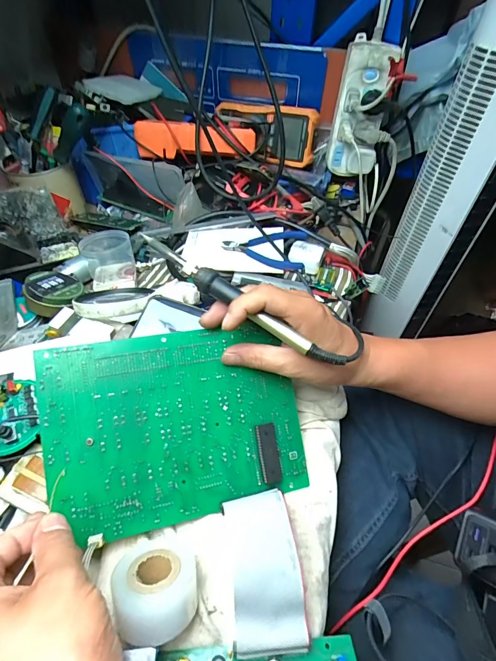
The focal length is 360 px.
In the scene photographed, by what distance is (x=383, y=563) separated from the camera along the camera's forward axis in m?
0.39

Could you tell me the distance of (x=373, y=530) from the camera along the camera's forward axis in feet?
1.22

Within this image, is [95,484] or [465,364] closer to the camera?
[95,484]

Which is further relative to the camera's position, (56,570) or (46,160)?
(46,160)

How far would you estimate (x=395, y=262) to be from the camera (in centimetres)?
79.6

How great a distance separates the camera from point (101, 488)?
0.945 feet

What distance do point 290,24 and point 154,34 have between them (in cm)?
21.8

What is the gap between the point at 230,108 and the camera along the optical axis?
1.939 ft

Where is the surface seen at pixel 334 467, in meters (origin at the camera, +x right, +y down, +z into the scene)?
(0.086, 0.136, 0.356)

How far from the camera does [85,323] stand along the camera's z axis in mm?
401

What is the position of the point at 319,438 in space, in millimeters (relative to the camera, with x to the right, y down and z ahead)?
(71, 108, 358)

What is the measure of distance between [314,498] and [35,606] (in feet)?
0.75

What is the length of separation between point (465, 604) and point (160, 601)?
11.03 inches

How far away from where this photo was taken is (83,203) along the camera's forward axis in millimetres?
581

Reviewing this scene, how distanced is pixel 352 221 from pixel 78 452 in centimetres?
52.6

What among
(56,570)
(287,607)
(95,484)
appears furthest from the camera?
(95,484)

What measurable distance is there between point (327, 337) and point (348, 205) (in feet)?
1.36

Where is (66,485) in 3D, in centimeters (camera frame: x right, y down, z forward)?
(-14.3, 12.2, 28.1)

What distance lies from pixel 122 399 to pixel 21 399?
10.4 cm

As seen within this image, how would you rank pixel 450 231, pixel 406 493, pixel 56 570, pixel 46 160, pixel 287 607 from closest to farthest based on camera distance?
1. pixel 56 570
2. pixel 287 607
3. pixel 406 493
4. pixel 46 160
5. pixel 450 231

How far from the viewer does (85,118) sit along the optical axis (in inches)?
18.02

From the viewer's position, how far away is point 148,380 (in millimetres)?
309

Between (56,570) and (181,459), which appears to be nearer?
(56,570)
